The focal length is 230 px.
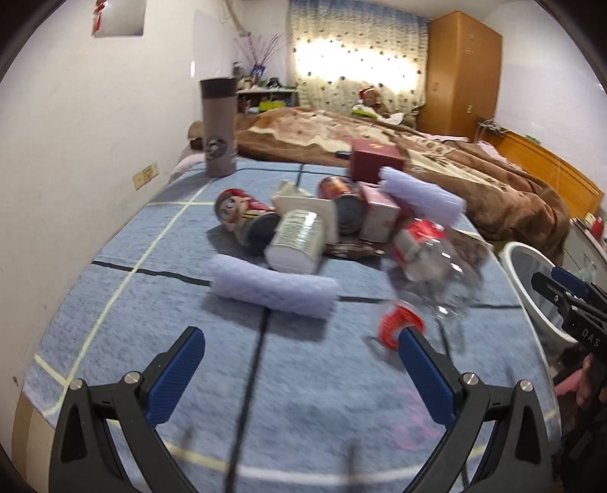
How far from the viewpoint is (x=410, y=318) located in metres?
0.165

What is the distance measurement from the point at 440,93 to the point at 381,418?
2626 millimetres

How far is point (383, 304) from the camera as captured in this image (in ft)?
0.691

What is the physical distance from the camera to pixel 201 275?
22.5 centimetres

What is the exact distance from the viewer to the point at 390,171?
0.267 meters

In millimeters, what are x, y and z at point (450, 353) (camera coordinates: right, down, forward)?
(135, 83, 168)

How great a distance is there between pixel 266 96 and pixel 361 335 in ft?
8.519

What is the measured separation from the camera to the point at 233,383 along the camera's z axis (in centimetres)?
14.7

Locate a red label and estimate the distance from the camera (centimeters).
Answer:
(425, 230), 20.9 centimeters

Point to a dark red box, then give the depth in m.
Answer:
(376, 159), 0.392 m

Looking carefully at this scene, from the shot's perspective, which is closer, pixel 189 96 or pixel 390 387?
pixel 390 387

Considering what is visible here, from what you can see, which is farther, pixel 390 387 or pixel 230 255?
pixel 230 255

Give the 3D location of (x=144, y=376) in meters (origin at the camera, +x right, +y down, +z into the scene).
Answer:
(-0.057, 0.042, 0.064)

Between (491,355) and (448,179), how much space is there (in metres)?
0.683

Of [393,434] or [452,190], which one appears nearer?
[393,434]

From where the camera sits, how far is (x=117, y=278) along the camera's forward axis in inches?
8.26

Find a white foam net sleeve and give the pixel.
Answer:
(273, 290)

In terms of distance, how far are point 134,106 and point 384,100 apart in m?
2.460

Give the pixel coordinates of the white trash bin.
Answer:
(528, 290)

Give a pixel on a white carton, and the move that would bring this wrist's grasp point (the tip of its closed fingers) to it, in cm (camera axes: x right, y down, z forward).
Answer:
(300, 241), offset (0.0, -5.3, 7.5)

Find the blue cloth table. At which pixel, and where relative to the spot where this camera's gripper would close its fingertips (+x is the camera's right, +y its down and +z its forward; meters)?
[304,398], offset (0.003, 0.060, 0.012)

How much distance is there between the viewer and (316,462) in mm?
107

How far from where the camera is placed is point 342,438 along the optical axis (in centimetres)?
12.0
